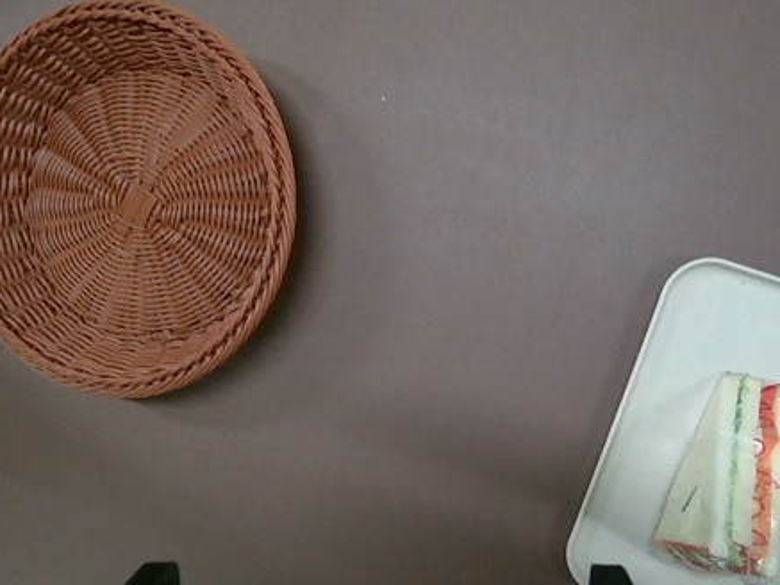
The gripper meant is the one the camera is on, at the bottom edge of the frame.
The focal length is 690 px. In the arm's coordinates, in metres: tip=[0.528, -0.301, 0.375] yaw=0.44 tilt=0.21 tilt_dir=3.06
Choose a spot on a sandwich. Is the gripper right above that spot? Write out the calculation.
Sandwich: at (730, 477)
Going straight down, the gripper lands at: (512, 389)
Offset right in the image ~ 0.144 m
Offset up in the image ~ -0.047 m
Image right, in the arm's axes = (cos(yaw), sin(yaw)) = (cos(0.44), sin(0.44)) = (0.905, 0.426)
Image up, in the arm's axes = (-sin(yaw), cos(yaw)) = (-0.426, 0.905)
Move = offset right * image right + offset up * image up = 0.144 * (0.905, 0.426) + (-0.047) * (-0.426, 0.905) = (0.150, 0.019) m
New position = tip + move = (0.528, -0.301) + (0.150, 0.019) = (0.678, -0.282) m
Distance to move = sqrt(0.150**2 + 0.019**2) = 0.151 m
Lined up (within 0.02 m)? 0.151 >= 0.02, so no
